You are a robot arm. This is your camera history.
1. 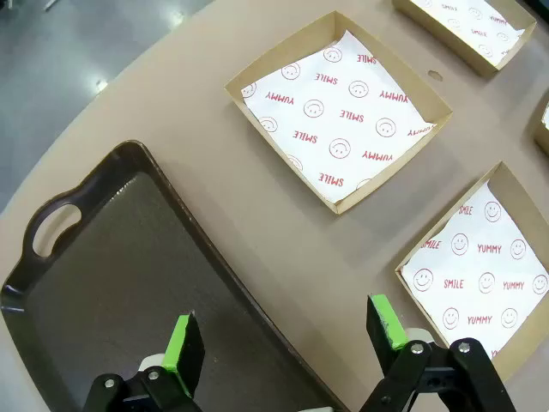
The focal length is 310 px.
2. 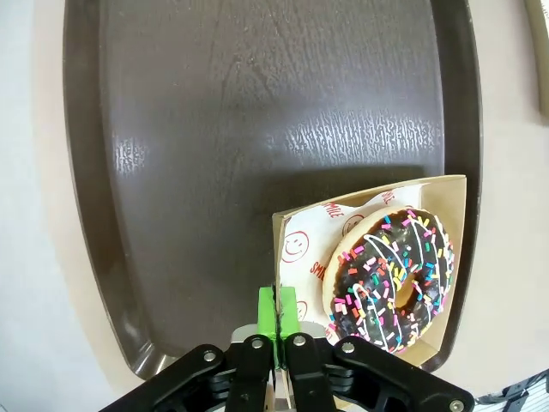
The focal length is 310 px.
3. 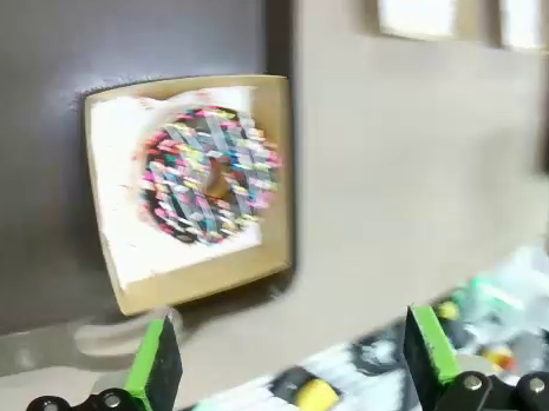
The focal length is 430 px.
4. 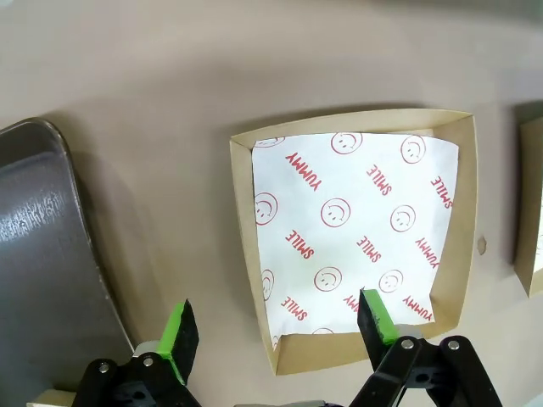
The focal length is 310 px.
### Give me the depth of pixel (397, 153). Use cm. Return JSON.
{"answer_cm": 16.8}

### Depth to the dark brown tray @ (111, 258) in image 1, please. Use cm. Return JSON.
{"answer_cm": 26.6}

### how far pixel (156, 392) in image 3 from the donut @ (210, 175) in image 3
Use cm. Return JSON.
{"answer_cm": 17.3}

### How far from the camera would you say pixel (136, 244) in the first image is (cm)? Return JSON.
{"answer_cm": 26.4}

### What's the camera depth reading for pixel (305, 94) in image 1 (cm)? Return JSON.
{"answer_cm": 26.2}

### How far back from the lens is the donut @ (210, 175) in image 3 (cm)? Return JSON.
{"answer_cm": 27.3}

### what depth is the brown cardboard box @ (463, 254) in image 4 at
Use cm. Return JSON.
{"answer_cm": 16.6}

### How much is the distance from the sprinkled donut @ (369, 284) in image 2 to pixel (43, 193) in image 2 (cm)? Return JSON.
{"answer_cm": 27.7}

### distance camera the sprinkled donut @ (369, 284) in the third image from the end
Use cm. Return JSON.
{"answer_cm": 15.8}

